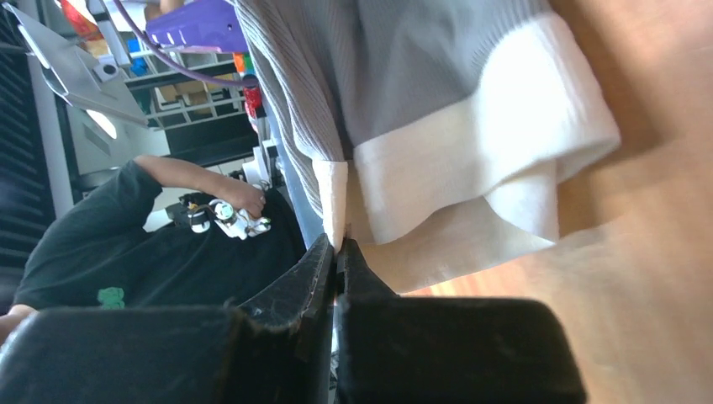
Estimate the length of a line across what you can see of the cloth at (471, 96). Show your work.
Physical size ≈ 10.2 cm
Endpoints: (290, 157), (585, 59)
Size in pixels = √((585 − 290)² + (157 − 59)²) = 311 px
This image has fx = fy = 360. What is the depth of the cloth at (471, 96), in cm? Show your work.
Depth = focal length × physical size / size in pixels = 360 × 10.2 / 311 = 11.8 cm
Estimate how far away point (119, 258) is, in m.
0.856
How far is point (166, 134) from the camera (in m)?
4.567
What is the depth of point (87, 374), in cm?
3.1
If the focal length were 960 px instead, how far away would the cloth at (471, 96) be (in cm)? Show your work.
Depth = focal length × physical size / size in pixels = 960 × 10.2 / 311 = 31.5 cm
